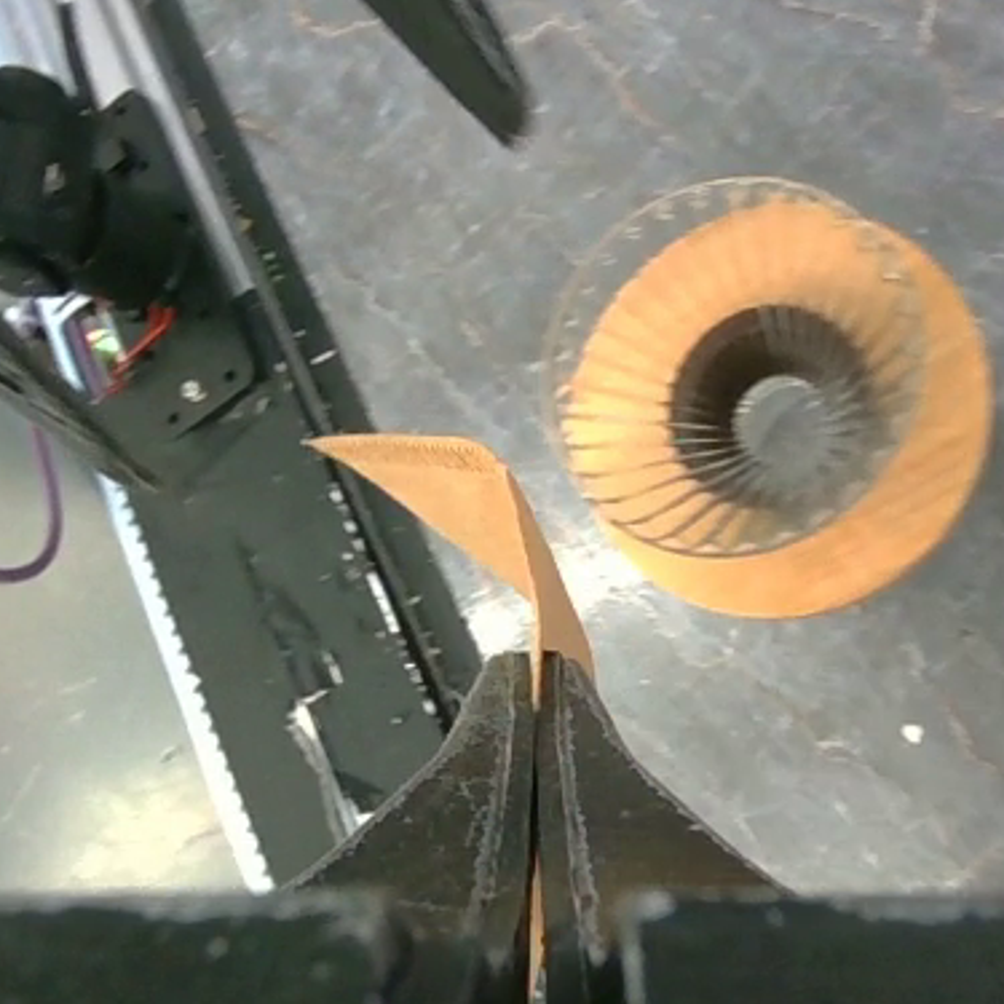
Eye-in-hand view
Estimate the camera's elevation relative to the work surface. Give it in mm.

467

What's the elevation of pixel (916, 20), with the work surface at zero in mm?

0

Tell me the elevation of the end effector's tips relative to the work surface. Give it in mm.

329

